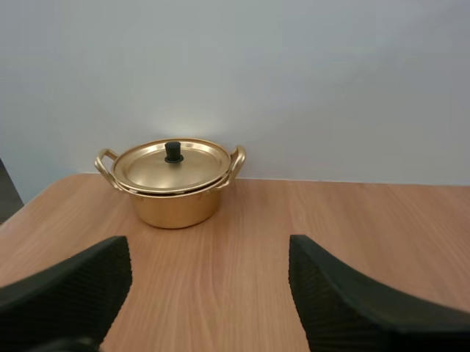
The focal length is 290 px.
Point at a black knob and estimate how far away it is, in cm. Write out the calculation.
Pixel: (174, 152)
Endpoints: (174, 141), (174, 163)
Size in the image = 163 − 141 = 22 px
Actual size ≈ 3.1 cm
Depth = focal length × actual size / size in the image = 290 × 3.1 / 22 = 40.9 cm
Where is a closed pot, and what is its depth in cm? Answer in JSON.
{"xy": [175, 184], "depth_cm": 36.7}
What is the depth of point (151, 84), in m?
0.455
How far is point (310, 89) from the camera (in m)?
0.443
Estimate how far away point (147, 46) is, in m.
0.427
